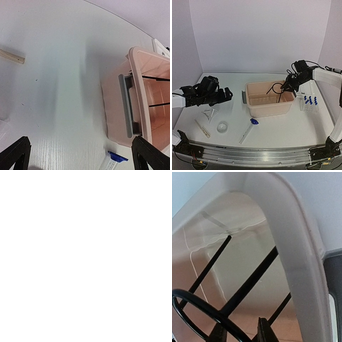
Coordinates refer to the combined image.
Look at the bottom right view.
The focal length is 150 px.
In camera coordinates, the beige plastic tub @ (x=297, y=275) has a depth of 5 cm.
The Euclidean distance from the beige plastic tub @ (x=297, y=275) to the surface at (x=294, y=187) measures 16 cm.
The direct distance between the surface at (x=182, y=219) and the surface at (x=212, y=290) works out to 25 cm.
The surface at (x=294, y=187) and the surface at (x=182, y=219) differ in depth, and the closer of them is the surface at (x=182, y=219).
